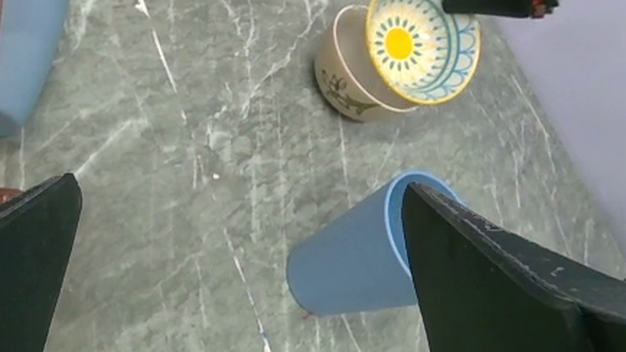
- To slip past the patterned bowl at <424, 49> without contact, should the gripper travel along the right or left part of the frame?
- left
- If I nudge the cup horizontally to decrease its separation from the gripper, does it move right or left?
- left
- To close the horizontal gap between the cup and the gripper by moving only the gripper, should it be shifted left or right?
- right
